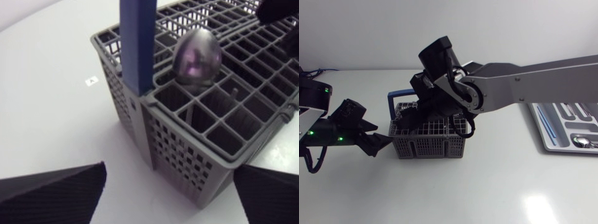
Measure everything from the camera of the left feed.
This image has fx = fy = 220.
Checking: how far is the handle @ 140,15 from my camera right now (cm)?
~9 cm
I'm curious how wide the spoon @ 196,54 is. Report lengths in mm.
~27 mm
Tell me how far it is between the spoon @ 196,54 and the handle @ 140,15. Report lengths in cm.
~4 cm
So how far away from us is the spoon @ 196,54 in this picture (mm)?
~115 mm
